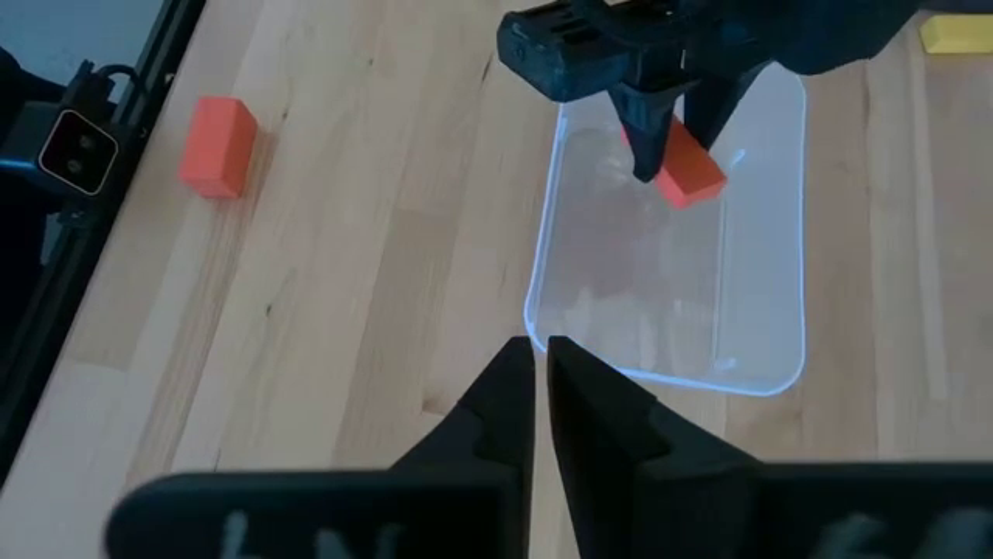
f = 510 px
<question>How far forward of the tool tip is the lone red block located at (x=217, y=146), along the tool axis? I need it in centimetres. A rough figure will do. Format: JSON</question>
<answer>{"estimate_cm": 25}</answer>
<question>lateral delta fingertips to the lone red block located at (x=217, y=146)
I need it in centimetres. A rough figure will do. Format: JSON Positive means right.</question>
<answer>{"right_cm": -19}</answer>
